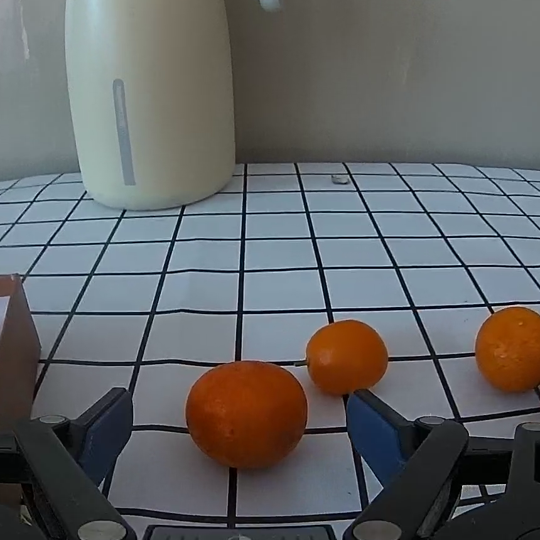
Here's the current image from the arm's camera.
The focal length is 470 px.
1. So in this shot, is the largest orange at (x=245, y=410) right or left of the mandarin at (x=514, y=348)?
left
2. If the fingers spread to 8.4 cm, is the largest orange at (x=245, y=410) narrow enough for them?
yes
